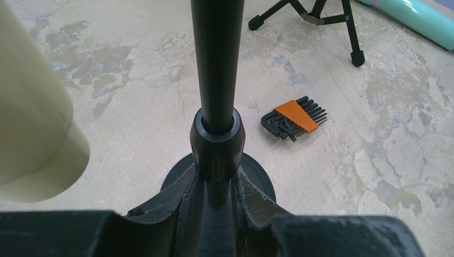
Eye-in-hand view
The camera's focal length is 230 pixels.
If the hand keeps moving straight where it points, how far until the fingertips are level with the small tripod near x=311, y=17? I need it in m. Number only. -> 0.267
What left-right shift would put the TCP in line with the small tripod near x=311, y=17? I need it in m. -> right 0.127
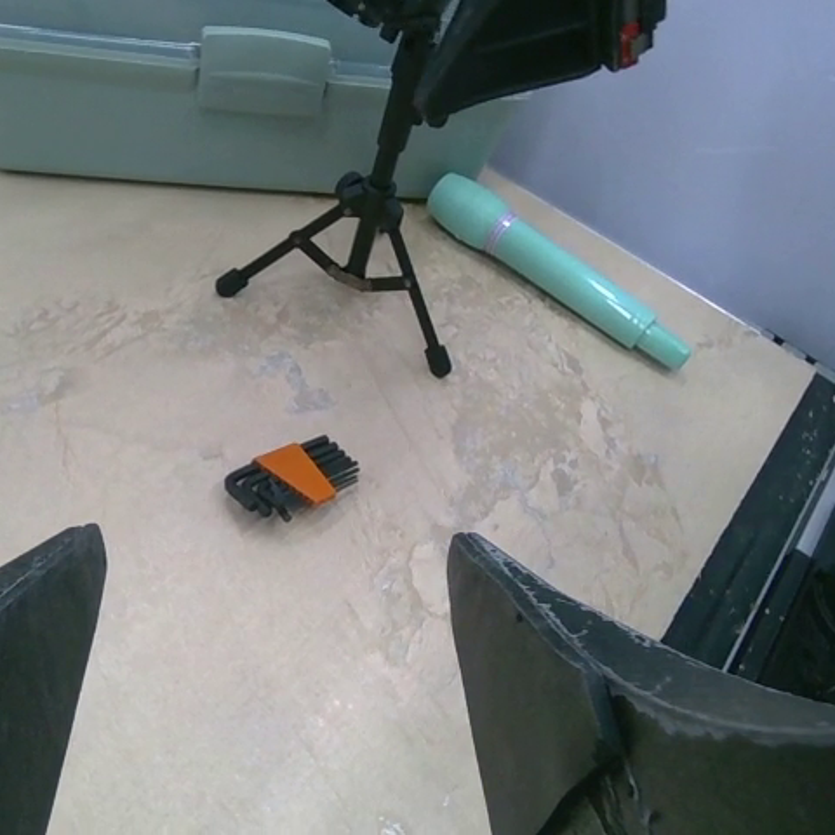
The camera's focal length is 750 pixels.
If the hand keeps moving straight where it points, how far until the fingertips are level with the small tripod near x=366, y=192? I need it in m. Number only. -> 0.352
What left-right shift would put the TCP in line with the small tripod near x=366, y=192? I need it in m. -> right 0.042
